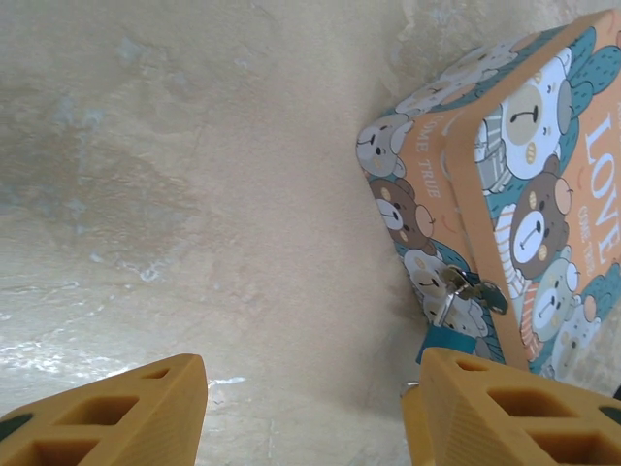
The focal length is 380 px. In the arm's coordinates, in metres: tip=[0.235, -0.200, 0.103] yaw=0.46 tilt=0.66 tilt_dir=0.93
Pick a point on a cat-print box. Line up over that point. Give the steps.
Cat-print box: pixel (492, 169)
Going straight down, the gripper lands at: (194, 279)
Error right in the image ≈ 0.094 m
Error up in the image ≈ 0.048 m
Image right, in the arm's axes = (cos(yaw), sin(yaw)) = (cos(0.46), sin(0.46)) = (0.896, 0.444)
Image up, in the arm's axes = (-sin(yaw), cos(yaw)) = (-0.444, 0.896)
Move = error right * image right + error up * image up = 0.094 * (0.896, 0.444) + 0.048 * (-0.444, 0.896) = (0.063, 0.085) m
Target = tip + move = (0.235, -0.200) + (0.063, 0.085) = (0.298, -0.115) m
Length of the move = sqrt(0.063^2 + 0.085^2) = 0.106 m
Lined up to begin with (within 0.02 m)? 0.106 >= 0.02, so no
